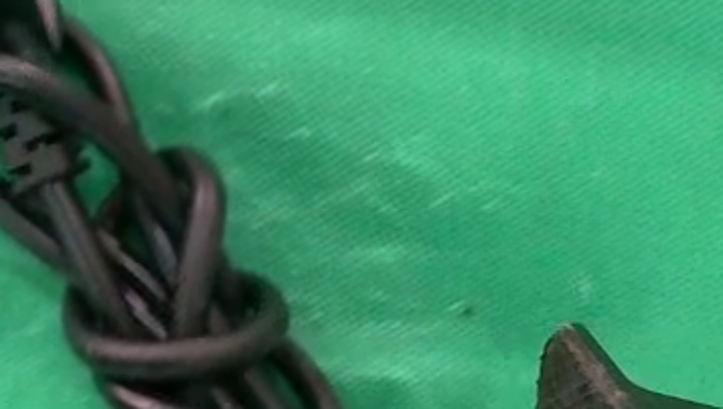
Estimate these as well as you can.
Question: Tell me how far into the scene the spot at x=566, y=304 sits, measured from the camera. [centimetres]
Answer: About 38.2 cm.

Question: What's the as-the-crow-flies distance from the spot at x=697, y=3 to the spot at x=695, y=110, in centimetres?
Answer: Roughly 4.0 cm.

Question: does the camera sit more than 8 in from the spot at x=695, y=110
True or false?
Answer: True

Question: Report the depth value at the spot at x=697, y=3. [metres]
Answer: The camera is 0.371 m from the spot at x=697, y=3.

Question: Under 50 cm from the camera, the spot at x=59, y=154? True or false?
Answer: True

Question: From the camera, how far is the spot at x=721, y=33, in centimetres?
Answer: Roughly 37.4 cm.

